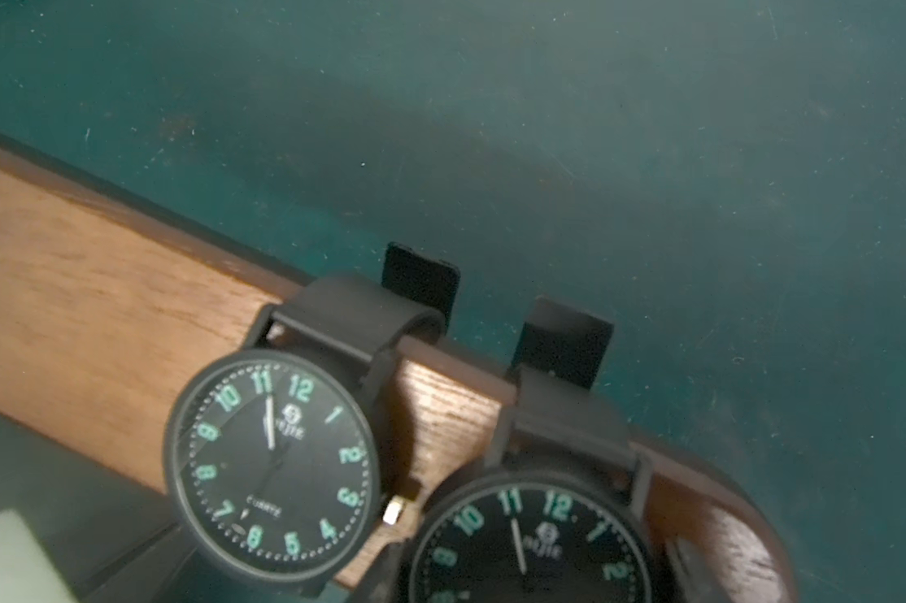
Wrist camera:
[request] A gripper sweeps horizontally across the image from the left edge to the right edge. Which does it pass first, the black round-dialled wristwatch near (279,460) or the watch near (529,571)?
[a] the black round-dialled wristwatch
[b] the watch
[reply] a
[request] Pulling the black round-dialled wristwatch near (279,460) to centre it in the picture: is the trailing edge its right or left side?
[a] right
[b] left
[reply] b
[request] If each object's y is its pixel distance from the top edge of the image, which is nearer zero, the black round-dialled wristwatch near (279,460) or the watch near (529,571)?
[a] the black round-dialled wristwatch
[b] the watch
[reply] a
